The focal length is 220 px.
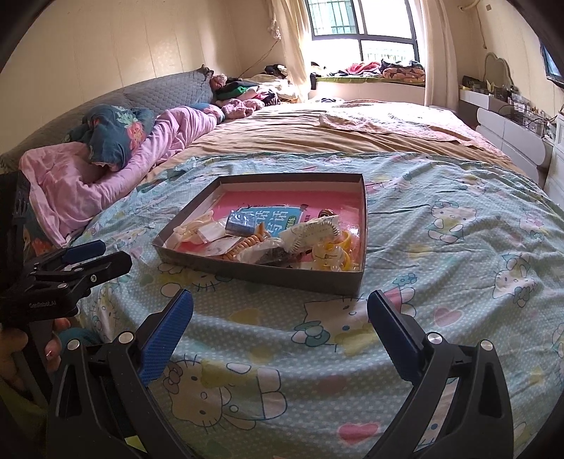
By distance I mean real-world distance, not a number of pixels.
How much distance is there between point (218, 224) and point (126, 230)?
305 mm

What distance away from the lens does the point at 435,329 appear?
15.8cm

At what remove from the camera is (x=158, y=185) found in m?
0.614

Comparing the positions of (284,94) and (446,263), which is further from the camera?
(284,94)

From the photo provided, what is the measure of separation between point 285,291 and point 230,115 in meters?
1.625

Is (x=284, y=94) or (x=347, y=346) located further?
(x=284, y=94)

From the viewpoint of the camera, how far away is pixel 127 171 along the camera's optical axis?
2.067 ft

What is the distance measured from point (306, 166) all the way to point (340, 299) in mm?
377

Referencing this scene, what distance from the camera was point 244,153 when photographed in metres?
0.696

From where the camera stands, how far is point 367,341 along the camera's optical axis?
17.3 centimetres

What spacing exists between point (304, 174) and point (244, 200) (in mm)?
127

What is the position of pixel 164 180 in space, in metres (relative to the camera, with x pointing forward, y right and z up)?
(0.649, -0.395, 0.175)

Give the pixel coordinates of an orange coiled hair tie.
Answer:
(243, 244)

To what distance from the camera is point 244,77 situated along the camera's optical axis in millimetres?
2380

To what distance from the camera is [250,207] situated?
394 millimetres

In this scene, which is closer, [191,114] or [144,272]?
[144,272]

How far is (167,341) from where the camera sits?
3.08 inches

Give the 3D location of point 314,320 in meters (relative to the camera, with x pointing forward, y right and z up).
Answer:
(0.204, 0.035, -0.089)
